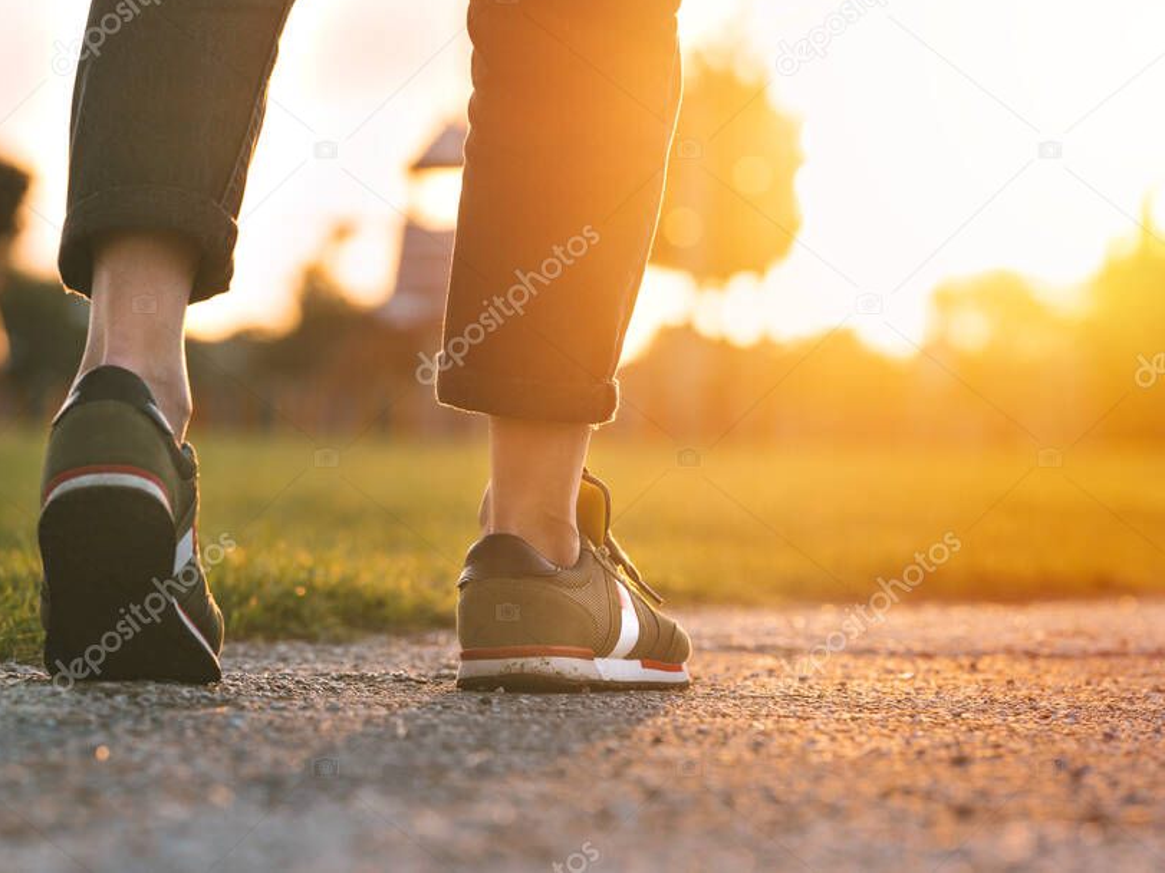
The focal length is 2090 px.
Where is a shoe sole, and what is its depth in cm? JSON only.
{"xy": [565, 671], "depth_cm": 135.8}
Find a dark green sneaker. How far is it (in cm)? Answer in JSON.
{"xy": [124, 542], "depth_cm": 121.5}
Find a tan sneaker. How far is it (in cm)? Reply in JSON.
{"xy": [565, 616], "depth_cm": 136.1}
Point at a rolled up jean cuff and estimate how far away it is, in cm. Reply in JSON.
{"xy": [150, 218], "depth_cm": 124.3}
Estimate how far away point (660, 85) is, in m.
1.401
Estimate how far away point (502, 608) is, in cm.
135.7
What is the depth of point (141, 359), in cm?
126.9
